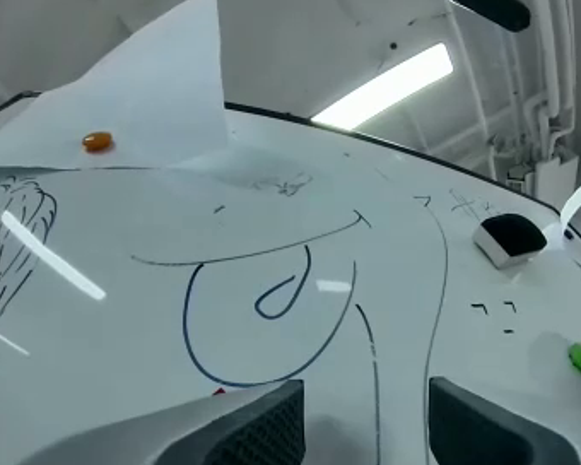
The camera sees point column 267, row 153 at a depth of 0.28 m.
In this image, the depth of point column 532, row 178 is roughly 1.79 m.
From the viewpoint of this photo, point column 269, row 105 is 2.20 m away.
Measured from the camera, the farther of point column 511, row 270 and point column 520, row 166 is point column 520, row 166.
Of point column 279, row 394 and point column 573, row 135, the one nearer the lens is point column 279, row 394.
